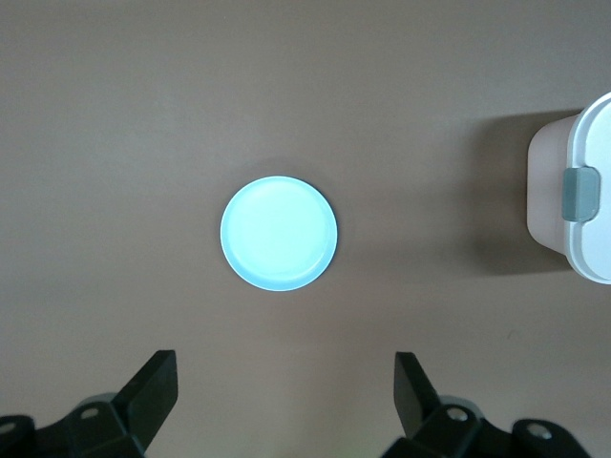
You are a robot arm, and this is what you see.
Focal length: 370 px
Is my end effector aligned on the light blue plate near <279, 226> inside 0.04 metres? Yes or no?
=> No
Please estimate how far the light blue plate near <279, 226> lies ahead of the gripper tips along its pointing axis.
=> 0.442 metres
